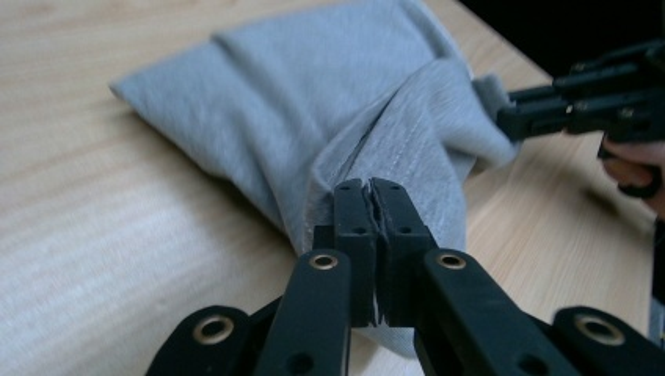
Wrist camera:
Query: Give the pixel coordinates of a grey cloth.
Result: (314, 101)
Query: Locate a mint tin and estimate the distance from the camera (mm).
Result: No mint tin in view, so I can't say.
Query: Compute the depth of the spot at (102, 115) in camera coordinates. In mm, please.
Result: about 156 mm
